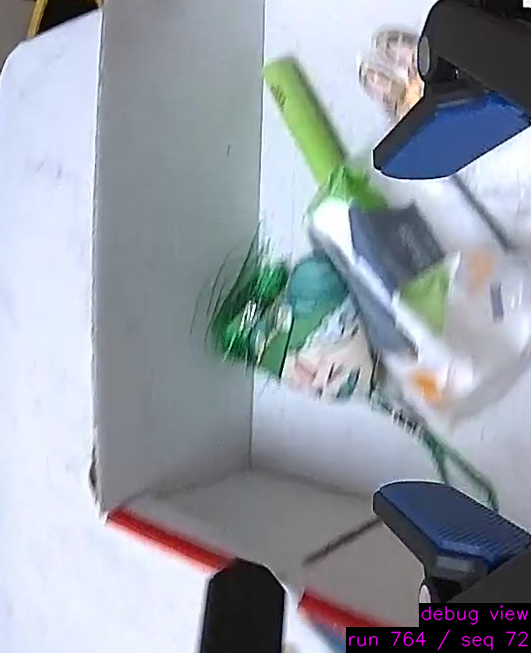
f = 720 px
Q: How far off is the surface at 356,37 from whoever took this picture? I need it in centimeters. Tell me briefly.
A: Around 34.7 centimetres.
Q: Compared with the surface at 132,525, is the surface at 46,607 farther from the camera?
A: Yes
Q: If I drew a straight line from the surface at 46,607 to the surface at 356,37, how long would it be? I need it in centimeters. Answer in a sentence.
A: That's roughly 52.9 centimetres.
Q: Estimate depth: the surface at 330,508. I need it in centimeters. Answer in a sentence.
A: That's 36.0 centimetres.
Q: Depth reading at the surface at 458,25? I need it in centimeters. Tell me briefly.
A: Approximately 8.7 centimetres.
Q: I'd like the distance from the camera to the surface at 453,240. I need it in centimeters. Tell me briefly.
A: Somewhere near 32.1 centimetres.
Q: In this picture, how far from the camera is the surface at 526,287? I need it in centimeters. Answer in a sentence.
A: Its depth is about 29.3 centimetres.
